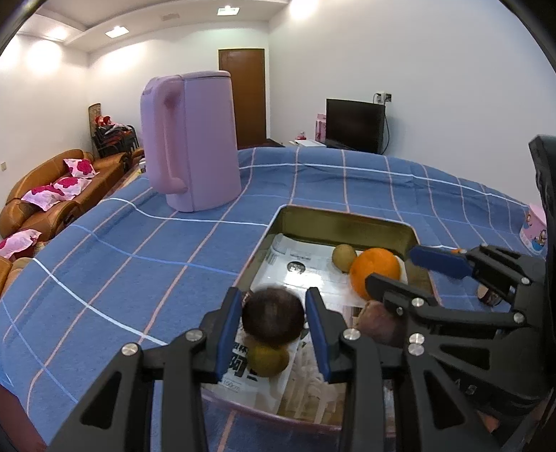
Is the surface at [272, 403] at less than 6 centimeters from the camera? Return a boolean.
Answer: False
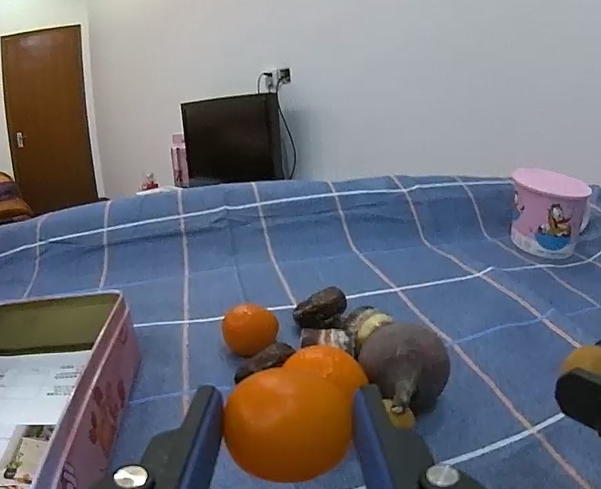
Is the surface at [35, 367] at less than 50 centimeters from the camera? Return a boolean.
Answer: True
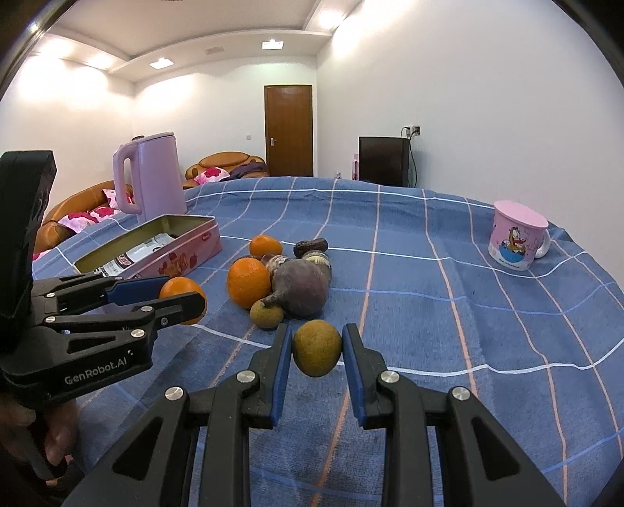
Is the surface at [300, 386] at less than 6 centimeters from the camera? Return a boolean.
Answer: False
